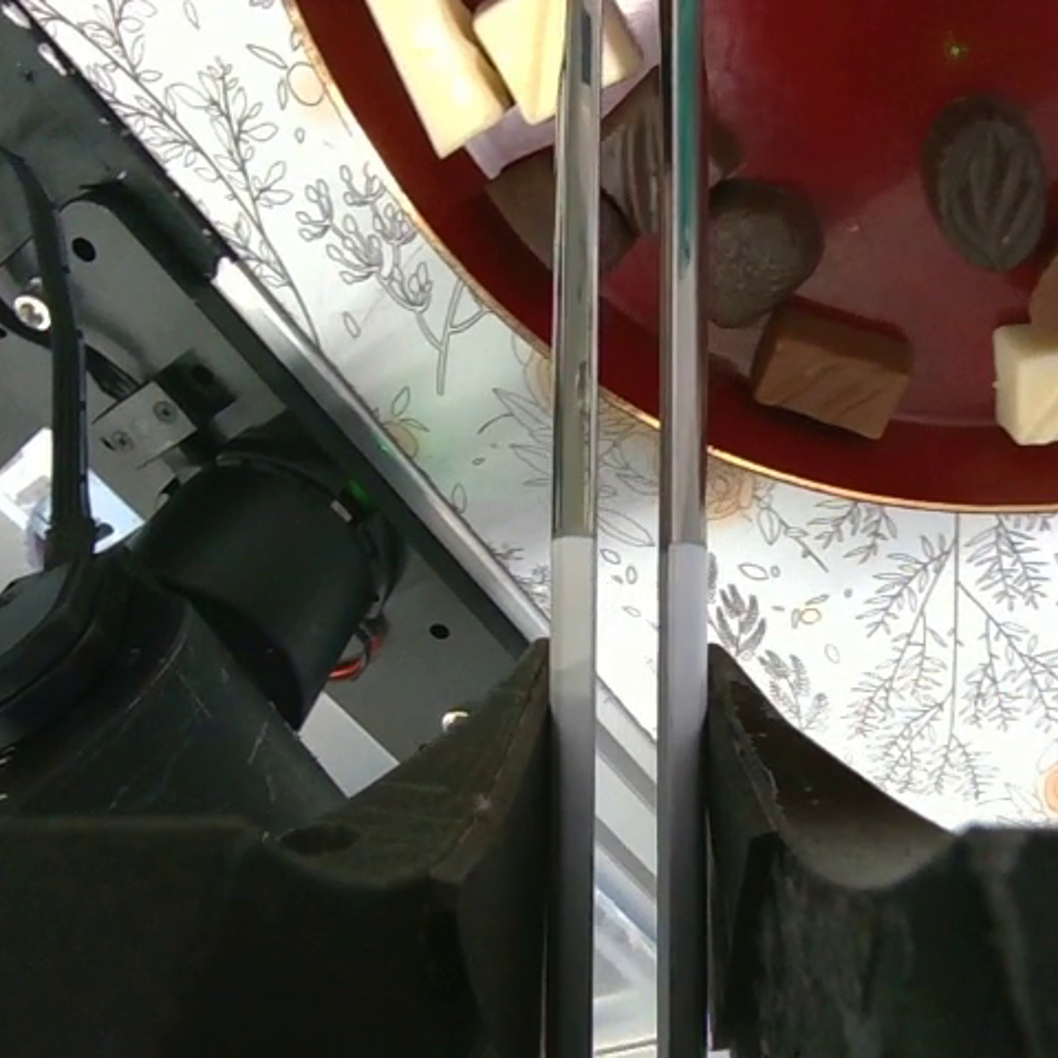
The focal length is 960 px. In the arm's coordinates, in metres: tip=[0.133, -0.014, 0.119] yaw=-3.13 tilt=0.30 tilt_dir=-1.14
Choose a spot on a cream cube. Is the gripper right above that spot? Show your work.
Cream cube: pixel (1056, 375)
Going straight down, the gripper lands at: (688, 358)
Offset right in the image ≈ 0.085 m
Offset up in the image ≈ 0.007 m
Image right, in the arm's axes = (cos(yaw), sin(yaw)) = (cos(-3.13), sin(-3.13)) = (-1.000, -0.012)
Image up, in the arm's axes = (-sin(yaw), cos(yaw)) = (0.012, -1.000)
Move = offset right * image right + offset up * image up = 0.085 * (-1.000, -0.012) + 0.007 * (0.012, -1.000) = (-0.085, -0.008) m
Target = tip + move = (0.133, -0.014) + (-0.085, -0.008) = (0.048, -0.022) m
Distance to move = sqrt((-0.085)^2 + (-0.008)^2) = 0.085 m
Lined up (within 0.02 m)? 0.085 >= 0.02, so no
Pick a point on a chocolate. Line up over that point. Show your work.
Chocolate: pixel (986, 170)
Going straight down, the gripper lands at: (688, 358)
Offset right in the image ≈ 0.061 m
Offset up in the image ≈ 0.051 m
Image right, in the arm's axes = (cos(yaw), sin(yaw)) = (cos(-3.13), sin(-3.13)) = (-1.000, -0.012)
Image up, in the arm's axes = (-sin(yaw), cos(yaw)) = (0.012, -1.000)
Move = offset right * image right + offset up * image up = 0.061 * (-1.000, -0.012) + 0.051 * (0.012, -1.000) = (-0.060, -0.052) m
Target = tip + move = (0.133, -0.014) + (-0.060, -0.052) = (0.073, -0.066) m
Distance to move = sqrt((-0.060)^2 + (-0.052)^2) = 0.079 m
Lined up to begin with (within 0.02 m)? 0.079 >= 0.02, so no
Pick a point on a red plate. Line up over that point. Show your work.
Red plate: pixel (836, 76)
Going straight down, the gripper lands at: (688, 358)
Offset right in the image ≈ 0.030 m
Offset up in the image ≈ 0.067 m
Image right, in the arm's axes = (cos(yaw), sin(yaw)) = (cos(-3.13), sin(-3.13)) = (-1.000, -0.012)
Image up, in the arm's axes = (-sin(yaw), cos(yaw)) = (0.012, -1.000)
Move = offset right * image right + offset up * image up = 0.030 * (-1.000, -0.012) + 0.067 * (0.012, -1.000) = (-0.029, -0.067) m
Target = tip + move = (0.133, -0.014) + (-0.029, -0.067) = (0.104, -0.081) m
Distance to move = sqrt((-0.029)^2 + (-0.067)^2) = 0.073 m
Lined up to begin with (within 0.02 m)? 0.073 >= 0.02, so no
